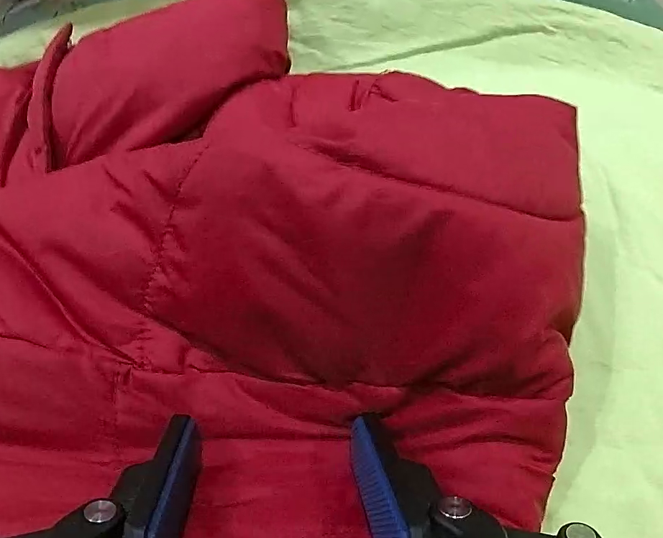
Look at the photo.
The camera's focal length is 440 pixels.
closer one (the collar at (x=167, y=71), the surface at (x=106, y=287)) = the surface at (x=106, y=287)
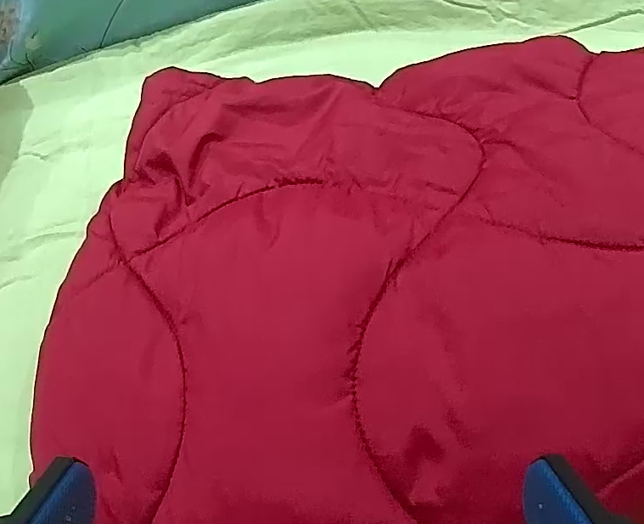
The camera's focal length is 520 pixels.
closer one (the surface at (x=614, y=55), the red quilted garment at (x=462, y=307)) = the red quilted garment at (x=462, y=307)
